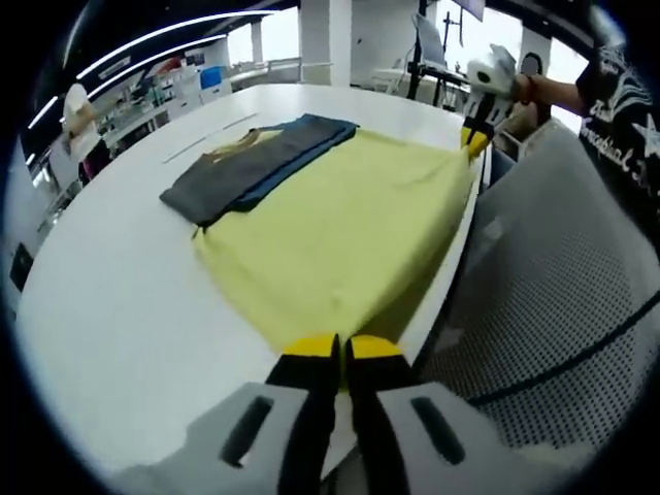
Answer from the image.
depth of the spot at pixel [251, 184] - 25.5 centimeters
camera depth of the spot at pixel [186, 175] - 29.0 centimeters
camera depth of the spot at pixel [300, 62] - 200.6 centimeters
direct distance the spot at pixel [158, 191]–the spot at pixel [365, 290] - 38.6 centimeters
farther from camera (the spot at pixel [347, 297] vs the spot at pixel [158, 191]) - the spot at pixel [158, 191]
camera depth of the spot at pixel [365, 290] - 15.7 centimeters
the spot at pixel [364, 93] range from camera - 66.1 centimeters
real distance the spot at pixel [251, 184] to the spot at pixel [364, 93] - 65.5 centimeters
